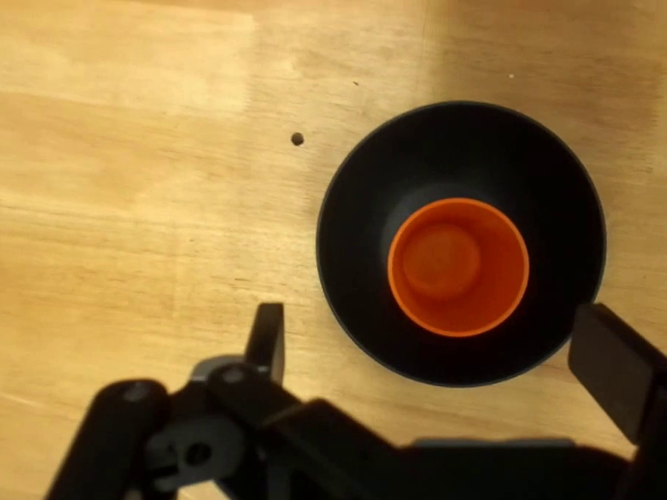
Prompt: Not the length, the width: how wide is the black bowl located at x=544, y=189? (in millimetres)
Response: 174 millimetres

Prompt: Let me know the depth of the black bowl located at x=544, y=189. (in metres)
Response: 0.357 metres

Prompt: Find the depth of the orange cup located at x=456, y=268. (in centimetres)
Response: 38.7 centimetres

